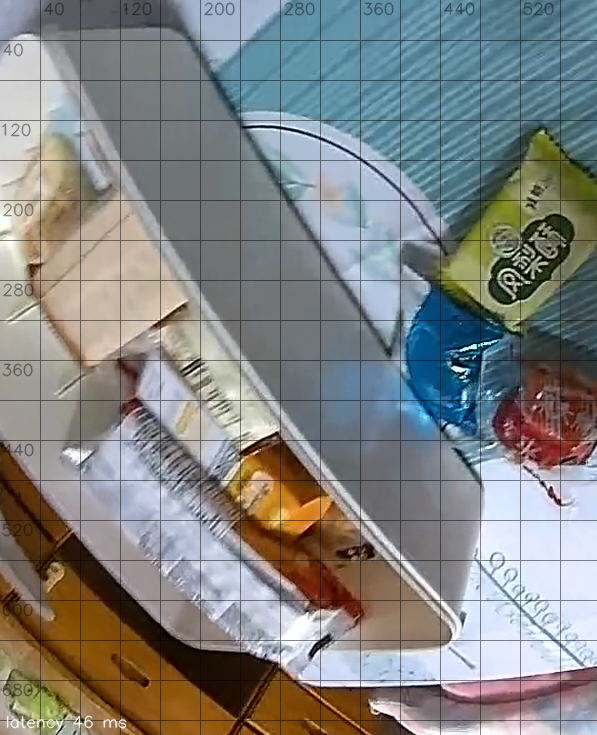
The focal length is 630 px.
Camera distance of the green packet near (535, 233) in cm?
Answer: ~21.4 centimeters
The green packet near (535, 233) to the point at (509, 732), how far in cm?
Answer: ~65.2 centimeters
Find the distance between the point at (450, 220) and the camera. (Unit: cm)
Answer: ~24.6 centimeters
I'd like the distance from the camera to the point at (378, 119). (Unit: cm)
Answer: ~23.9 centimeters
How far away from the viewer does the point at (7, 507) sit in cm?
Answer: ~102.0 centimeters
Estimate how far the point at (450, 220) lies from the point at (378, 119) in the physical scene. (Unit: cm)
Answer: ~5.2 centimeters
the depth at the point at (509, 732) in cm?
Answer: ~62.1 centimeters
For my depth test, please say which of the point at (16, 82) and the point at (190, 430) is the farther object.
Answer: the point at (190, 430)
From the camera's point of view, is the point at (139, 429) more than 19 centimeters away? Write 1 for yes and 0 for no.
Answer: 1
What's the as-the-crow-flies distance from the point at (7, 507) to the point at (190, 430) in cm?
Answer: ~87.4 centimeters
